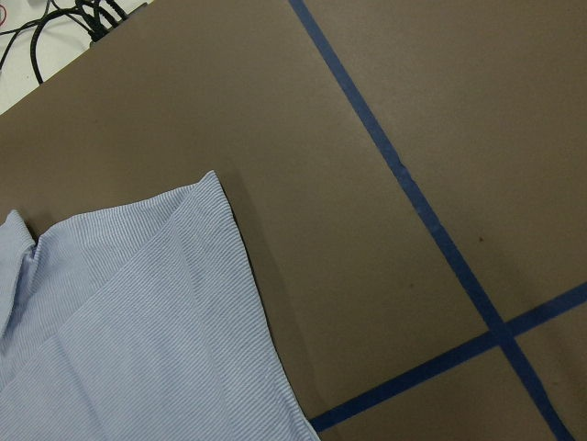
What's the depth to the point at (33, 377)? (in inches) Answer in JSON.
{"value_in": 14.3}
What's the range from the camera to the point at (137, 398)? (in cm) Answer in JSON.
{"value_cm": 32.9}
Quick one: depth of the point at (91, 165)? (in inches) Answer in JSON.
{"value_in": 15.6}
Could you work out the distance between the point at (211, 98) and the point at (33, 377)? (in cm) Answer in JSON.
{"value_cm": 28.5}
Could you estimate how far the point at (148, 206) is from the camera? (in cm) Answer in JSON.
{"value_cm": 36.6}
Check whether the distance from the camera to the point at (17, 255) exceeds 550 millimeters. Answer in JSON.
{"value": false}
